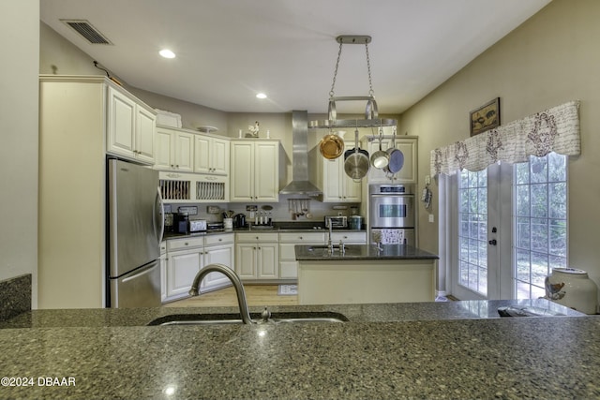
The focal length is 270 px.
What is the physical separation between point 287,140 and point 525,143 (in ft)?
11.1

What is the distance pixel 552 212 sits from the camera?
210cm

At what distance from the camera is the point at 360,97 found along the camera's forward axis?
220 cm

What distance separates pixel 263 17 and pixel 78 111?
65.2 inches

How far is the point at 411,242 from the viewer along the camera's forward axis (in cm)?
417

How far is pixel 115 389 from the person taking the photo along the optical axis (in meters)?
0.42

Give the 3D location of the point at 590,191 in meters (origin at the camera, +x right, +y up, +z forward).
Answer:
(1.90, 0.06, 1.78)

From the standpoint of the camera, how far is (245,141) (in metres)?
4.40

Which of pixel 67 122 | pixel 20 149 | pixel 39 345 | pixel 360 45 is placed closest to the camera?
pixel 39 345

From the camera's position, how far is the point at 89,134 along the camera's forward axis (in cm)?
211

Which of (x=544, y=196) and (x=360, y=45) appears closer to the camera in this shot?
(x=544, y=196)

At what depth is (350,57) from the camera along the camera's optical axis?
9.46 feet

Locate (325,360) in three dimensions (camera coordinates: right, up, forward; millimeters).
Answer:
(47, -293, 494)

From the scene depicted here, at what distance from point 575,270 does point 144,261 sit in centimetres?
339

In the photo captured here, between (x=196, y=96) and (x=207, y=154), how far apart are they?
849 millimetres

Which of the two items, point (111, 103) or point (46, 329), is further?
point (111, 103)

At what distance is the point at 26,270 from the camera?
3.21 ft

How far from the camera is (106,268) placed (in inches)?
85.7

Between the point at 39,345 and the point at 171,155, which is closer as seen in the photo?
the point at 39,345

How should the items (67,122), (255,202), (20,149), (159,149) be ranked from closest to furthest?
(20,149), (67,122), (159,149), (255,202)

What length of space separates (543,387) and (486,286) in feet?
9.86

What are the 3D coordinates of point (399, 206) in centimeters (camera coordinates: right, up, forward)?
(154, -10, 417)

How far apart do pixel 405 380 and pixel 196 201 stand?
3938 mm
